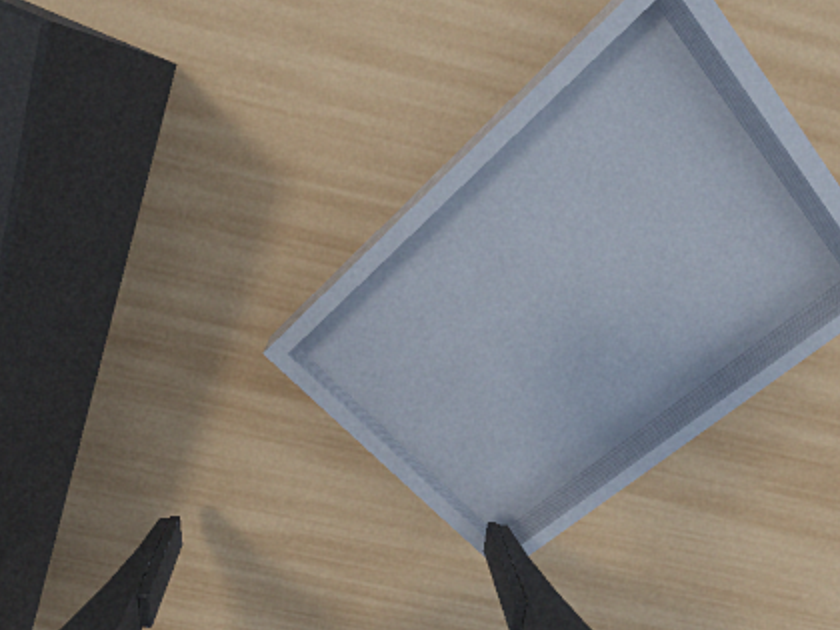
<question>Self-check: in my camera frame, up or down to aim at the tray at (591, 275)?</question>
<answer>Up.</answer>
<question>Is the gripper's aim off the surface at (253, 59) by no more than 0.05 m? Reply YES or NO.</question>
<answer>NO.</answer>
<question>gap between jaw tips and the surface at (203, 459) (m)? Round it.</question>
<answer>0.04 m.</answer>
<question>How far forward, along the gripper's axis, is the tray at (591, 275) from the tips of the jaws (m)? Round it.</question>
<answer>0.01 m.</answer>
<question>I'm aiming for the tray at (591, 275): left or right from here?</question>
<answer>Right.</answer>
